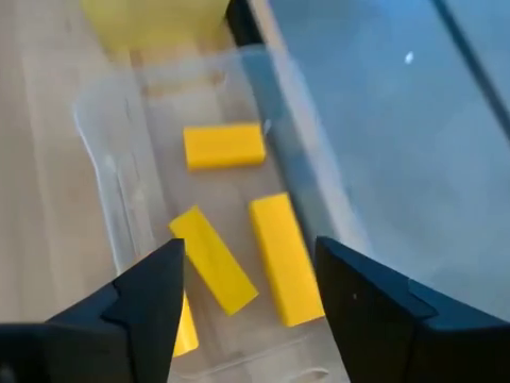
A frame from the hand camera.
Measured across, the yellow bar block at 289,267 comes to 31 millimeters.
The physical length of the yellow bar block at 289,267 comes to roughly 90 millimeters.
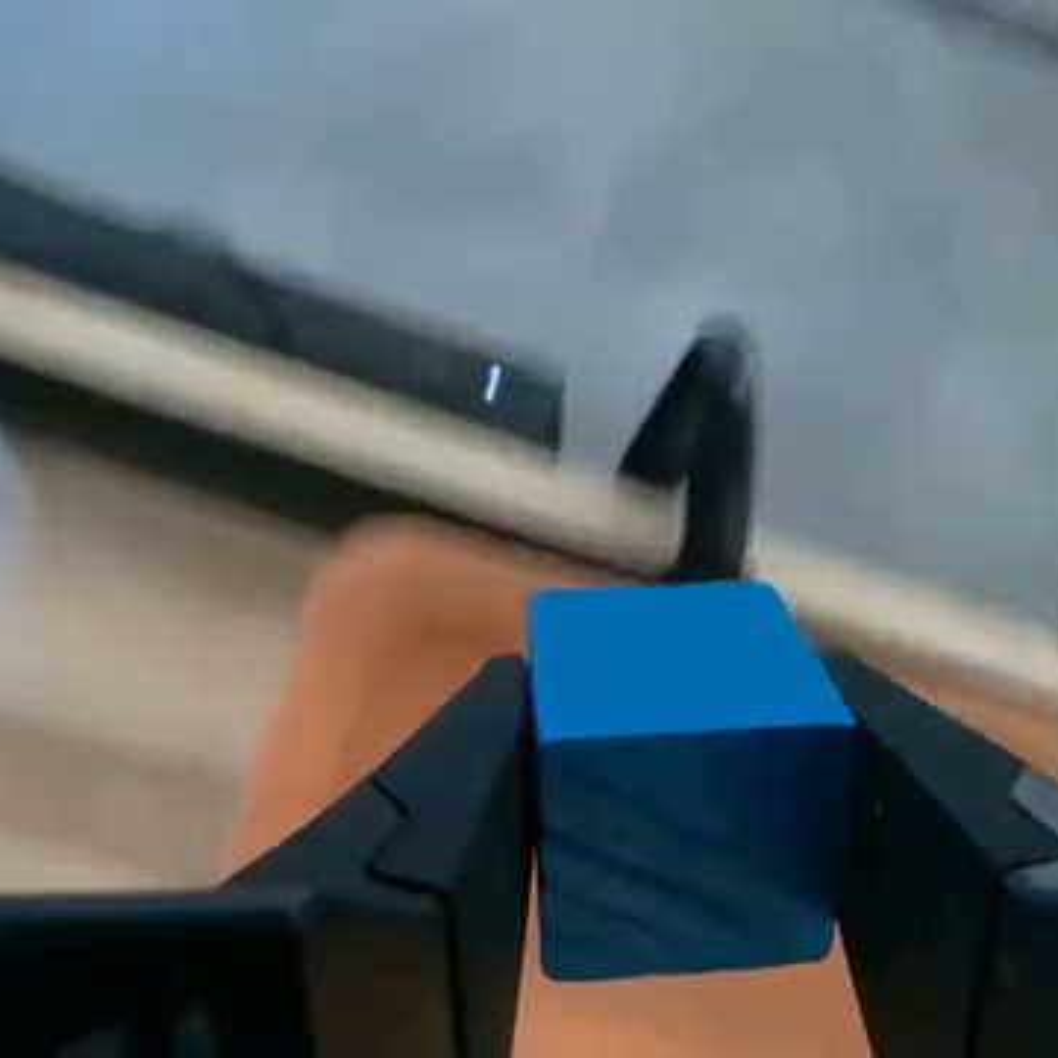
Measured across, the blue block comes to 28 millimeters.
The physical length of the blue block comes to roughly 39 millimeters.
